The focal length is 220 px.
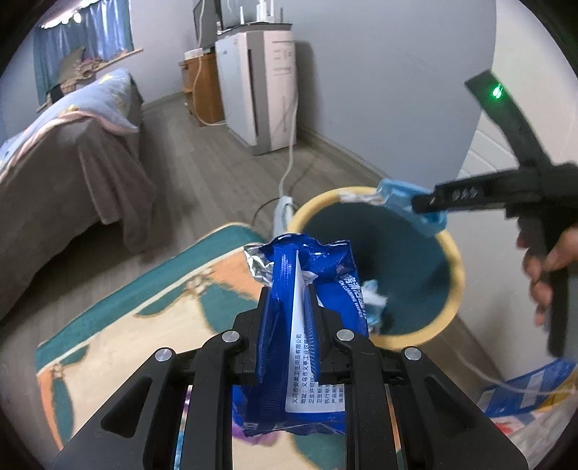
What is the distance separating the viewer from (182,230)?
0.66 m

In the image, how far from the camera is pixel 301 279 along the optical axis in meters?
0.14

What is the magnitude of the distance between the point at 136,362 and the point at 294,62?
1.03m

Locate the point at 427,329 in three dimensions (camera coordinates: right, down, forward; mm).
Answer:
(151, 100, 195)

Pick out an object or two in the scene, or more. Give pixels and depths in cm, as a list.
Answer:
- blue wipes packet (283, 313): 11.7 cm
- wooden floor (202, 162): 93.6 cm

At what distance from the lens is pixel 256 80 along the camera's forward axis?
0.69 m

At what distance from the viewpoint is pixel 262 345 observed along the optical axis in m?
0.08

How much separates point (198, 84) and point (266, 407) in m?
1.51

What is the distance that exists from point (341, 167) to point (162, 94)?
8.812 ft

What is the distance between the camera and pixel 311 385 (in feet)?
0.28

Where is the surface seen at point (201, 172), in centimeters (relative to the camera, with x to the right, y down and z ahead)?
(-38.1, -28.7, 87.5)

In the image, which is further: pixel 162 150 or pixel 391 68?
pixel 162 150

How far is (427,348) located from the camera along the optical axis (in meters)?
0.40

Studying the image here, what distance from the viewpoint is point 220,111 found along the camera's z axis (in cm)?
125.5

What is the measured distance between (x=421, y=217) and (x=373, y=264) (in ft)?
0.86

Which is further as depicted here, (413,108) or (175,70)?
(175,70)

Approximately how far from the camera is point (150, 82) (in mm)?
1839
